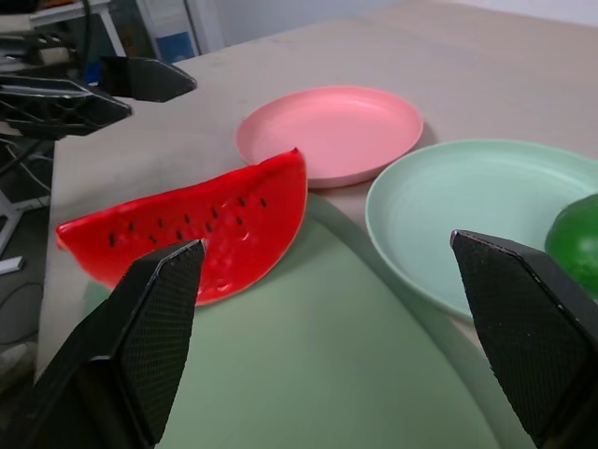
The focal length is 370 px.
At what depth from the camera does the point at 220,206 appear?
9.17 inches

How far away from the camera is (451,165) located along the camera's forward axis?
1.060 ft

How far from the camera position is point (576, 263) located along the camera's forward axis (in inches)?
8.00

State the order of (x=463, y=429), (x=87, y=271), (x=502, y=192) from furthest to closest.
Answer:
(x=502, y=192)
(x=87, y=271)
(x=463, y=429)

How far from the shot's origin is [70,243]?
20.2cm

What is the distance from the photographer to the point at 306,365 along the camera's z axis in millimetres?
210

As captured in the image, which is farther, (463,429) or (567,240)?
(567,240)

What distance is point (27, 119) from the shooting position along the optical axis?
202mm

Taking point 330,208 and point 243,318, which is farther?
point 330,208

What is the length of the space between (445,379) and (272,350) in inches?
3.80

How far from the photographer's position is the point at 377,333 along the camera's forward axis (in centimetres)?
21.8

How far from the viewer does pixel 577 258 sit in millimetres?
203

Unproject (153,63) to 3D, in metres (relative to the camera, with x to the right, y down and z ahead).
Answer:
(-0.095, -0.109, 0.247)

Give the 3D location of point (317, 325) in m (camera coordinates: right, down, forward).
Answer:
(0.014, 0.063, 0.229)

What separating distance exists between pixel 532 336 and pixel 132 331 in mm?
72

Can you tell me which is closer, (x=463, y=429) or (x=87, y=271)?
(x=463, y=429)

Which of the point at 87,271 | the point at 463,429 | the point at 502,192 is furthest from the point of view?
the point at 502,192

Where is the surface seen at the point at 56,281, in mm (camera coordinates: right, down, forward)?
(-186, 45, 286)

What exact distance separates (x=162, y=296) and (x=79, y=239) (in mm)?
162

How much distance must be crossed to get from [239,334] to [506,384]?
0.581 feet

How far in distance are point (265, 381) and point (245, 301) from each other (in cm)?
6.0

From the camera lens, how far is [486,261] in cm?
8.5

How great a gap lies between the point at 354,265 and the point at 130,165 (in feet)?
0.971
